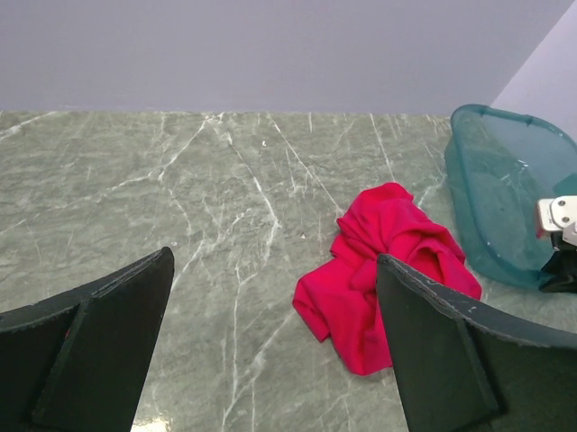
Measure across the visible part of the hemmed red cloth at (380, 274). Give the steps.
True size: about 21.7 cm
Edge pixels: (310, 329), (444, 227)
Size in the image = sqrt((444 - 310)^2 + (329 - 227)^2) = 168 px
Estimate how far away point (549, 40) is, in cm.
75.3
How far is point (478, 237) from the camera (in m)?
0.53
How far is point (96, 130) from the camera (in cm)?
53.8
